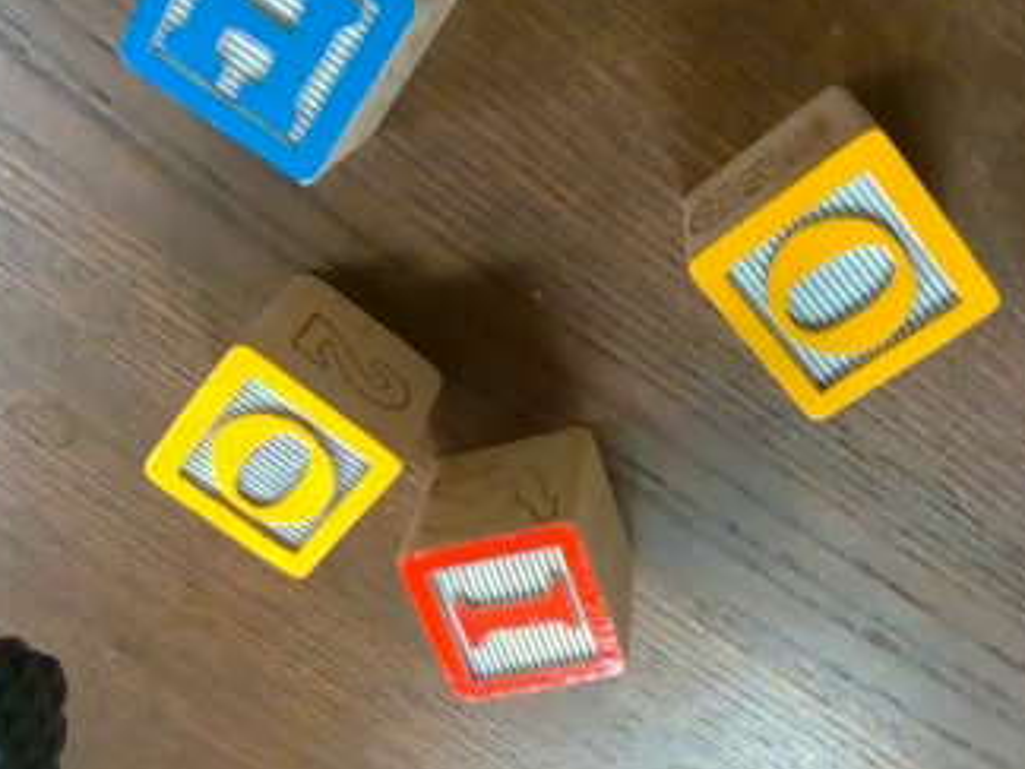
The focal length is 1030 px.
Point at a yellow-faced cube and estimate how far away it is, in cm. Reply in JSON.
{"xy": [836, 273], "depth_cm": 13.3}
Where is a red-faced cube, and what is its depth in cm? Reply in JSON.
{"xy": [514, 561], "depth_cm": 15.6}
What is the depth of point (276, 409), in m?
0.149
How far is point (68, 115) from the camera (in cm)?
16.6
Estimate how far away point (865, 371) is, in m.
0.138
